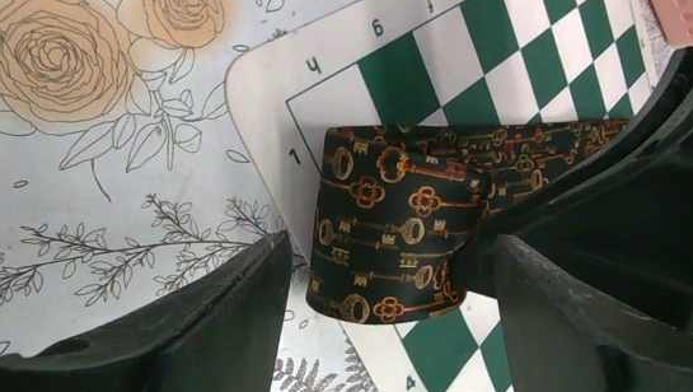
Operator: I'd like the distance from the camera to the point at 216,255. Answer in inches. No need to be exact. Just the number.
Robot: 7
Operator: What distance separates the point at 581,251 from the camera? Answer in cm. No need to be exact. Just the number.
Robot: 17
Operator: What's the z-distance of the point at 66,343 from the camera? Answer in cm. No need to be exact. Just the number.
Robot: 8
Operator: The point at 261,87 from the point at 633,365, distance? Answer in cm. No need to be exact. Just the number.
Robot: 16
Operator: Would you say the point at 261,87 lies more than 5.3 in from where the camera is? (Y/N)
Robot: Y.
